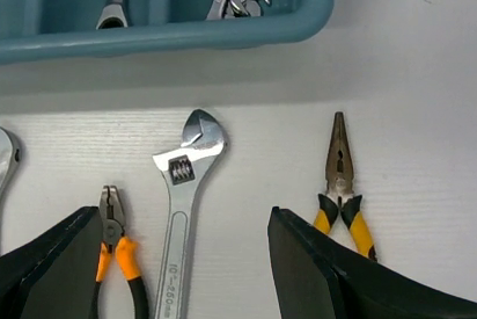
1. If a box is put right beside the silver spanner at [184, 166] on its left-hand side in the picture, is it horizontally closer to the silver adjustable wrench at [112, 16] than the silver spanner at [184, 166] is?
yes
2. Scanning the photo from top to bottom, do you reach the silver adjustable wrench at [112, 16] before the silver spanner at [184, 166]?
yes
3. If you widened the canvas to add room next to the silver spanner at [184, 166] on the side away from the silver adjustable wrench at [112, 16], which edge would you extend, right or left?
right
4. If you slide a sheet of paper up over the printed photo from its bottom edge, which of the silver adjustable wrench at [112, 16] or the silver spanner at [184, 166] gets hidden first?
the silver spanner
